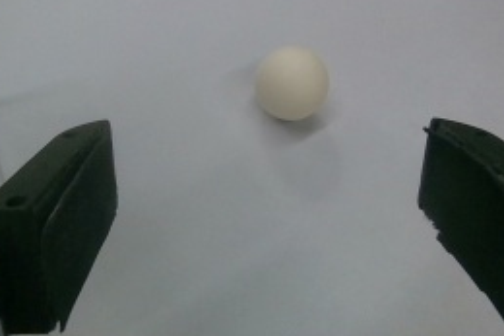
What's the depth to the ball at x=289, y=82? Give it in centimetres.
21.4
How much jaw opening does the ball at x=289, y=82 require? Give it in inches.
1.5
